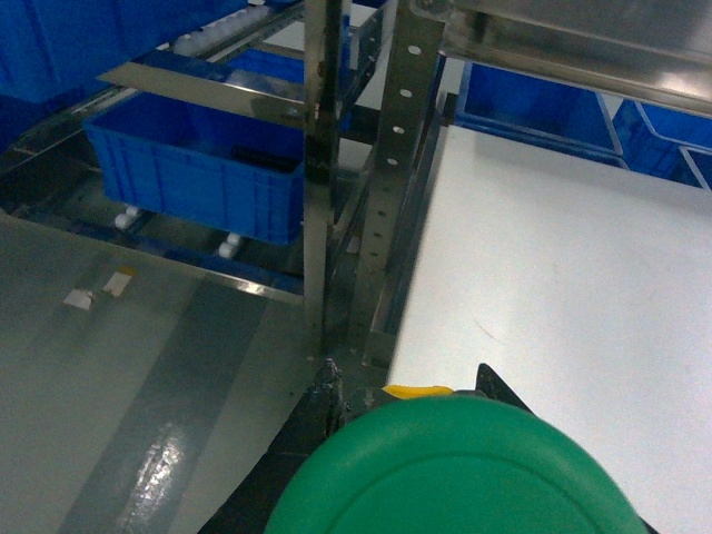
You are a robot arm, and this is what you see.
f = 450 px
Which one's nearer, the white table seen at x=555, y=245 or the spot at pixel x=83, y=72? The white table seen at x=555, y=245.
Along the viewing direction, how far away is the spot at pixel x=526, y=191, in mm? 380 mm.
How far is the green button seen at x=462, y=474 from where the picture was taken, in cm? 6.1 cm.
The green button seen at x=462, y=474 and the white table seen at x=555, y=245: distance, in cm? 32.3 cm.
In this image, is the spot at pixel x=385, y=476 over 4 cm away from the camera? Yes.
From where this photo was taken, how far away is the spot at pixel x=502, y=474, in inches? 2.4 in.
